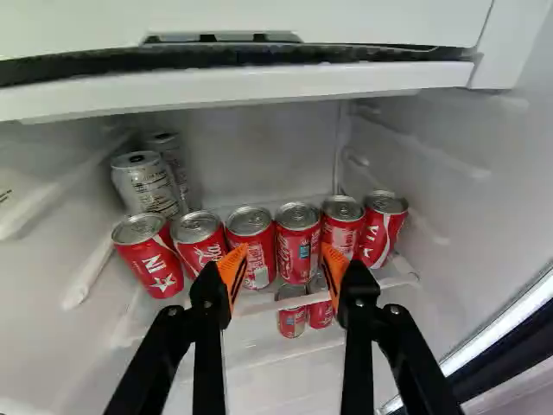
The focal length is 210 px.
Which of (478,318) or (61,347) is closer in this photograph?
(61,347)

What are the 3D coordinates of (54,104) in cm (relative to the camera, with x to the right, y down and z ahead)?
(-12.9, -6.3, 11.1)

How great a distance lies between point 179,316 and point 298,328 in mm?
291

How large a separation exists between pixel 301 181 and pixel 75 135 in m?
0.376

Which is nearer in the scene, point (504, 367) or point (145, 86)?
point (145, 86)

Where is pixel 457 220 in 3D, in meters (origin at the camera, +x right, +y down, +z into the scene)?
(0.188, 0.004, 0.220)

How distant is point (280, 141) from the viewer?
0.421 metres

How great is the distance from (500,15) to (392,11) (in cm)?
8.2

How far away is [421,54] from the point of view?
14.2 centimetres

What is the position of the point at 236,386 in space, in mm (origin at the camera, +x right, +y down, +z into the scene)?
(-93, 333, 397)

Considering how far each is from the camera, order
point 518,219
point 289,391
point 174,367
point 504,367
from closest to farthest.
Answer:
point 174,367 < point 518,219 < point 504,367 < point 289,391

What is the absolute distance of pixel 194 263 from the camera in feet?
0.746

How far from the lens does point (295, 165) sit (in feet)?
1.499

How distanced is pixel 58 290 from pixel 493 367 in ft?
1.402

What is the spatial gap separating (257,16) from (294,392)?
0.565 metres

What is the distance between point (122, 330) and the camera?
0.238 metres

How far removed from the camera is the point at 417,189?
0.266 m

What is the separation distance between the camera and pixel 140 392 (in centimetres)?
8.1

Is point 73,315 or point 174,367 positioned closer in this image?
point 174,367

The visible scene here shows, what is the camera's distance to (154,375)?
8.9 cm

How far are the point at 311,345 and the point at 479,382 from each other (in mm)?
230

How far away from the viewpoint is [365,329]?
10.8cm

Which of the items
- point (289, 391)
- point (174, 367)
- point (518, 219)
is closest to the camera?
point (174, 367)
